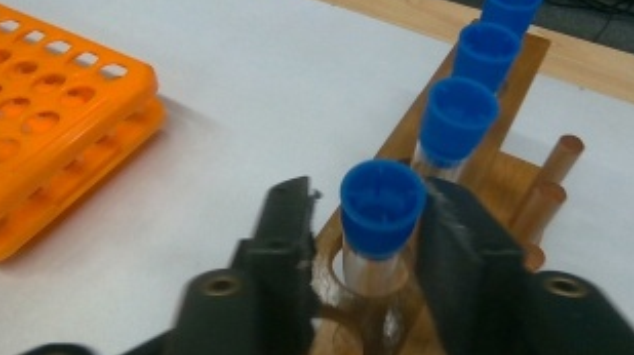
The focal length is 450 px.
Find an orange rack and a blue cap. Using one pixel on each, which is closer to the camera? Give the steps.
Orange rack: pixel (23, 107), depth ≈ 22.5 cm
Blue cap: pixel (380, 187), depth ≈ 8.2 cm
Depths: 8.2 < 22.5
Closer to the camera: blue cap
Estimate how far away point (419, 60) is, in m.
0.323
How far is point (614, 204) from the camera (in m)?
0.241
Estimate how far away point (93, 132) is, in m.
0.219
